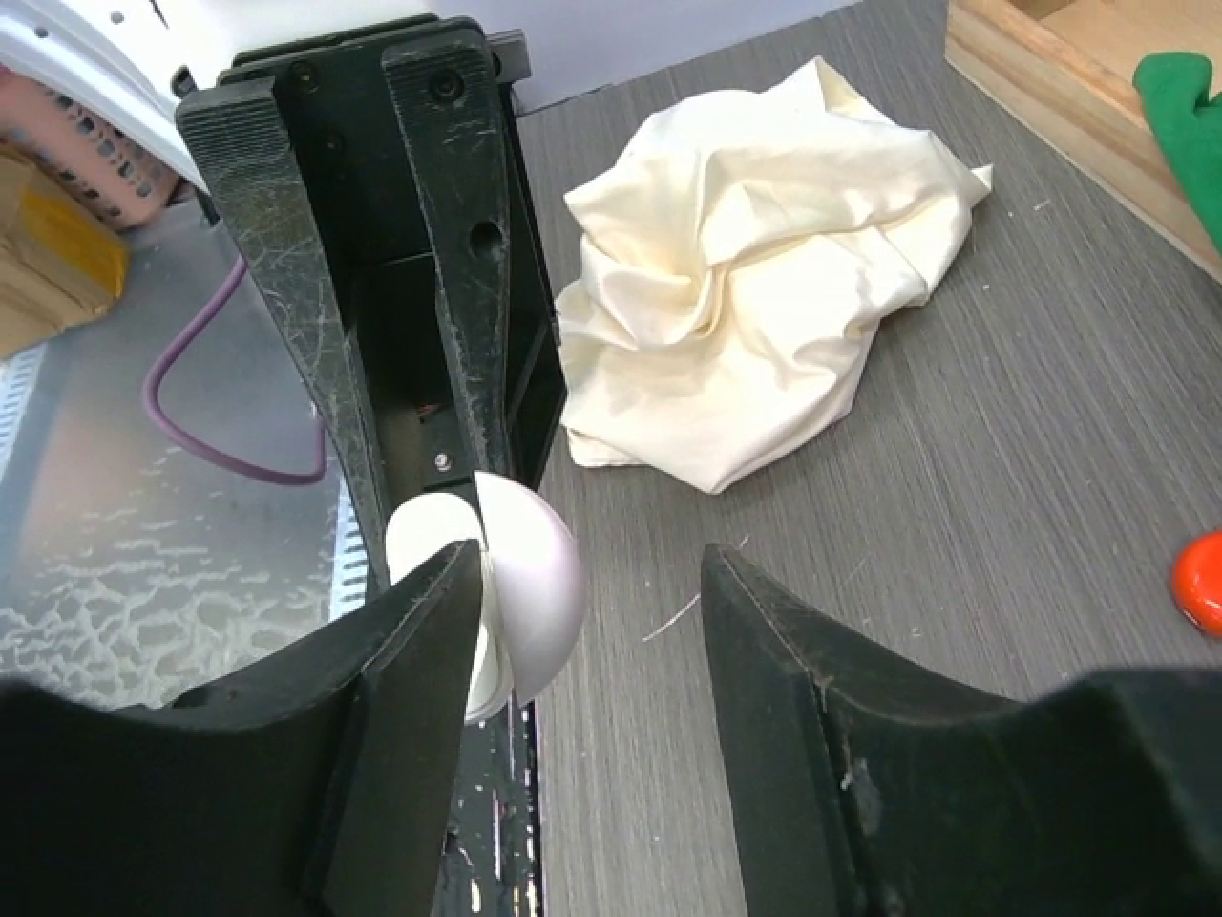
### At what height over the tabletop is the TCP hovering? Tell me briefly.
The fingertips are 0.246 metres off the tabletop.

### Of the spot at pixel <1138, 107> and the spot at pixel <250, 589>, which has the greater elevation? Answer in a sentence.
Of the spot at pixel <1138, 107> and the spot at pixel <250, 589>, the spot at pixel <1138, 107> is higher.

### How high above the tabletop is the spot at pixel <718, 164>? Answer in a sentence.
Measured up from the tabletop, the spot at pixel <718, 164> is at 0.098 metres.

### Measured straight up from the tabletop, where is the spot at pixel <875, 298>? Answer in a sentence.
Relative to the tabletop, the height of the spot at pixel <875, 298> is 0.048 metres.

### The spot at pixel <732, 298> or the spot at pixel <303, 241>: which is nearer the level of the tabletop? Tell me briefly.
The one that's lower is the spot at pixel <732, 298>.

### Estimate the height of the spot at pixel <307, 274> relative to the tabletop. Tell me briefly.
The spot at pixel <307, 274> is 0.277 metres above the tabletop.

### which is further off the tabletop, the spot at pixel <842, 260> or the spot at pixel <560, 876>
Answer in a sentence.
Of the spot at pixel <842, 260> and the spot at pixel <560, 876>, the spot at pixel <842, 260> is higher.

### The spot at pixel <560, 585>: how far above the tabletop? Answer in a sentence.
Relative to the tabletop, the height of the spot at pixel <560, 585> is 0.242 metres.

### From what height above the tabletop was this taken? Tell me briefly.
The lens's height over the tabletop is 0.379 metres.

